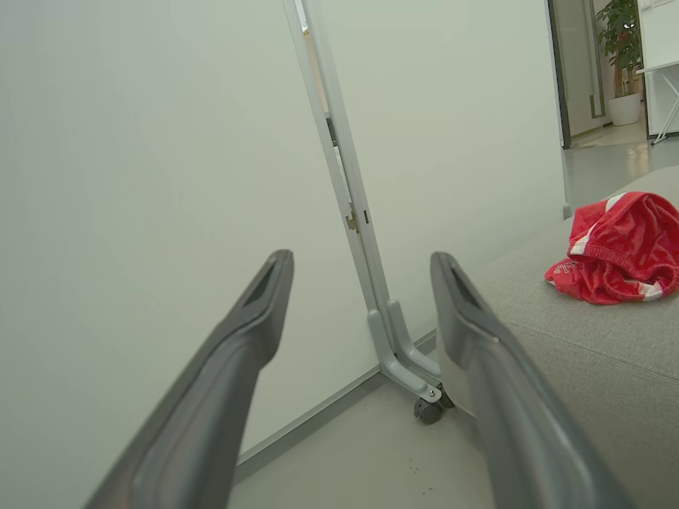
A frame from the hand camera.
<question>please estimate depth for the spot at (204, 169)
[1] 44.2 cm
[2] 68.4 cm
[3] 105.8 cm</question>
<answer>2</answer>
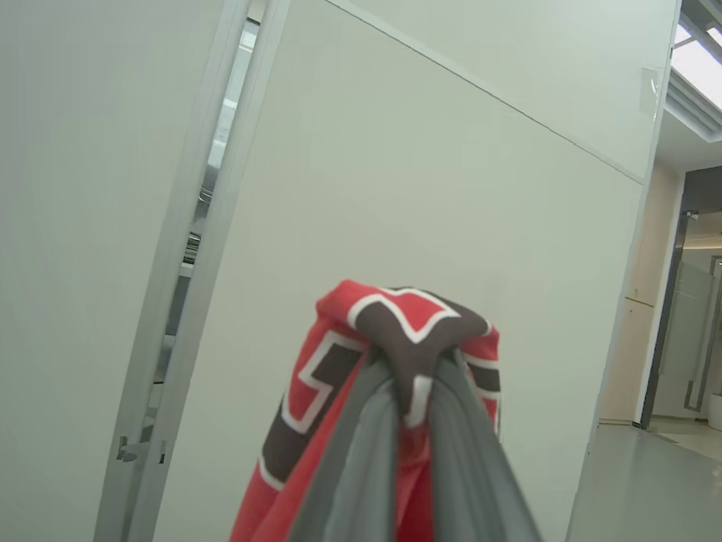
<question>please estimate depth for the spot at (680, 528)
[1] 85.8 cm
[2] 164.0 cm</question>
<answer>2</answer>
